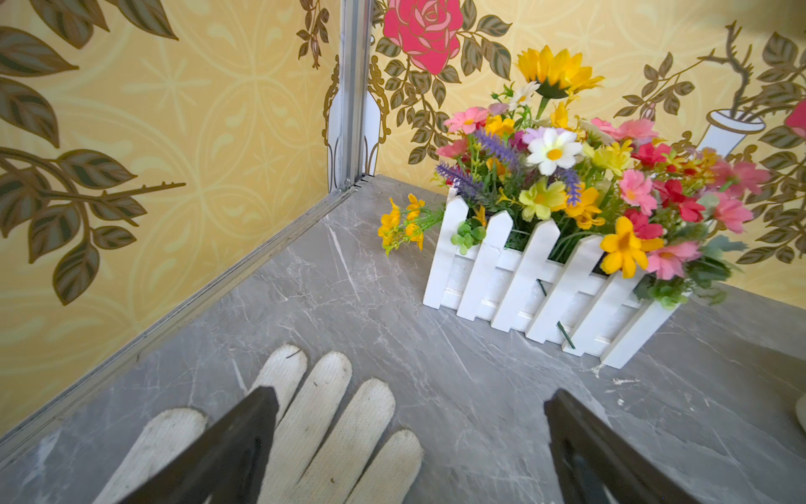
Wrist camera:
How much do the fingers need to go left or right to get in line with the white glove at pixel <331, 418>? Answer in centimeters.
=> Approximately 5.0 centimeters to the left.
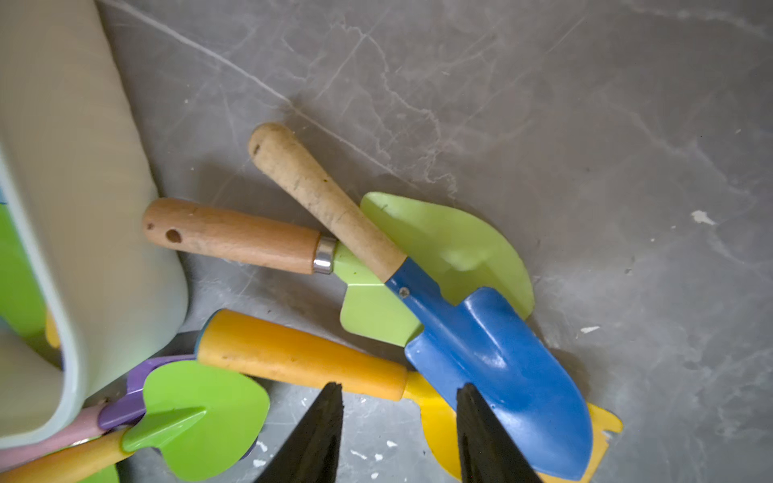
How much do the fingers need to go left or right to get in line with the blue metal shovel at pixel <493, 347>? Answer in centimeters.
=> Approximately 4.6 centimeters to the right.
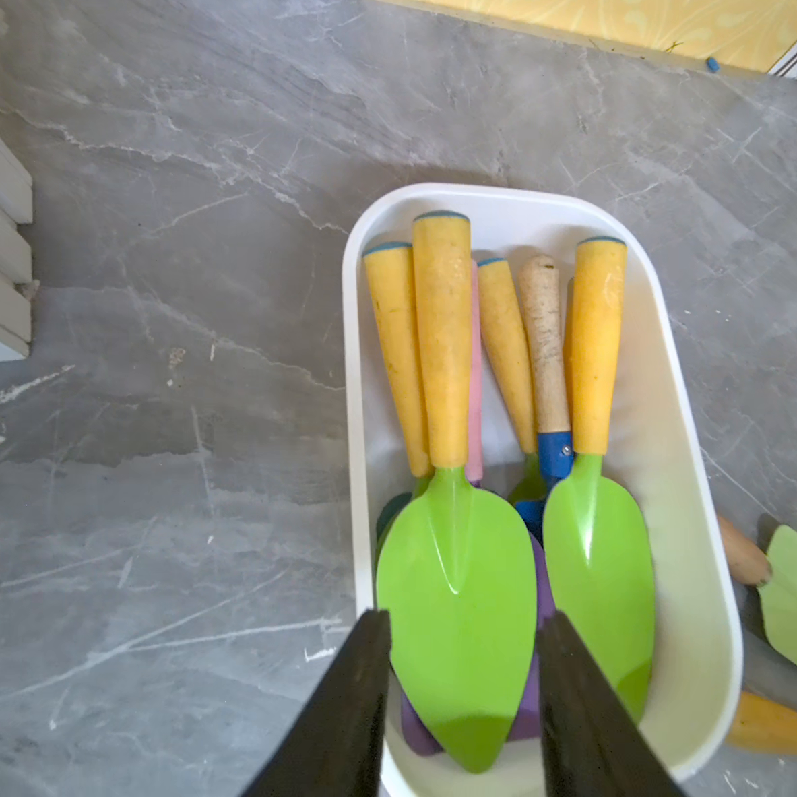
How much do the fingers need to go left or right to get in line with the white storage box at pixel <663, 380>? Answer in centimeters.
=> Approximately 10.9 centimeters to the right.
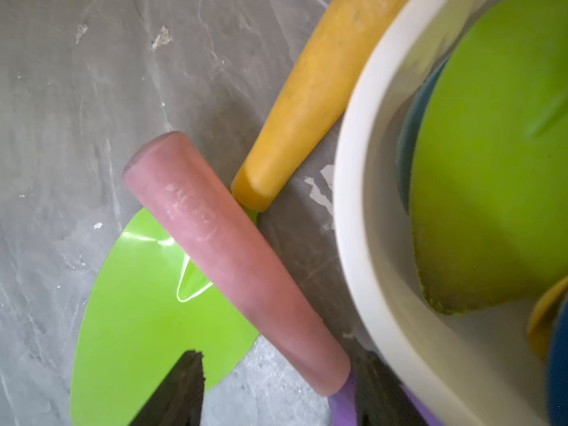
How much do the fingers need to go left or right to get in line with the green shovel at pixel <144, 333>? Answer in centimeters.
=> Approximately 5.9 centimeters to the left.
